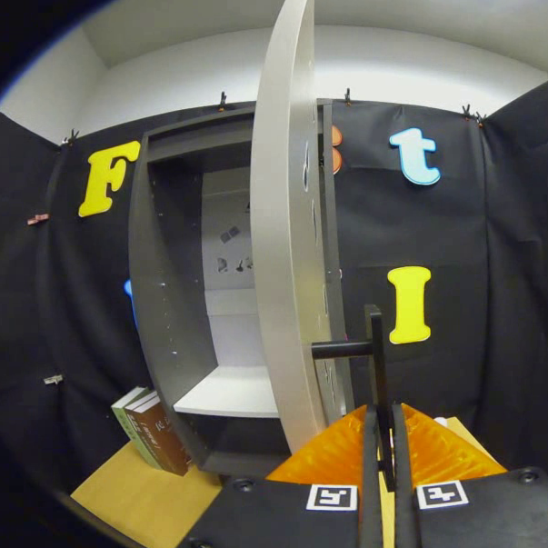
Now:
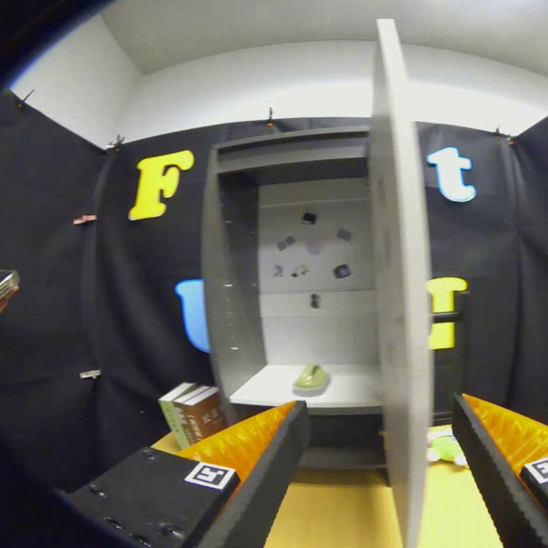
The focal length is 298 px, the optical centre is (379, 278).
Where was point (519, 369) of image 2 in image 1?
[491, 364]
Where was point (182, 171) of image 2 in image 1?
[129, 162]
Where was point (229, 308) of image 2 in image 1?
[165, 308]
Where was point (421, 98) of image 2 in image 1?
[386, 80]
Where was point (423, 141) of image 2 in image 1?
[383, 121]
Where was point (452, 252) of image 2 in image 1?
[414, 239]
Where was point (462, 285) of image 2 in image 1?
[426, 275]
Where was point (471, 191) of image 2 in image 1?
[435, 174]
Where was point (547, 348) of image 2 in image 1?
[521, 341]
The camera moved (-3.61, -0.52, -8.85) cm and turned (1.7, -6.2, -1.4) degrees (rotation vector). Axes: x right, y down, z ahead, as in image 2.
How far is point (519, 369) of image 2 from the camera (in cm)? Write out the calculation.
Match in image 1: (491, 364)
Lens distortion: too large to triangulate
Depth ≈ 112.9 cm
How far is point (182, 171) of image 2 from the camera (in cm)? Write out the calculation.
Match in image 1: (129, 162)
Lens distortion: too large to triangulate
Depth ≈ 94.6 cm
